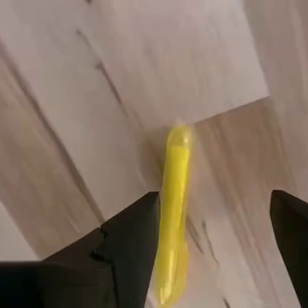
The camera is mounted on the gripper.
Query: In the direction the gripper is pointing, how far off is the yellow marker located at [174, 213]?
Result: About 1.4 centimetres along the axis.
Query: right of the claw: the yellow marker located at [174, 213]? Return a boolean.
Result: false
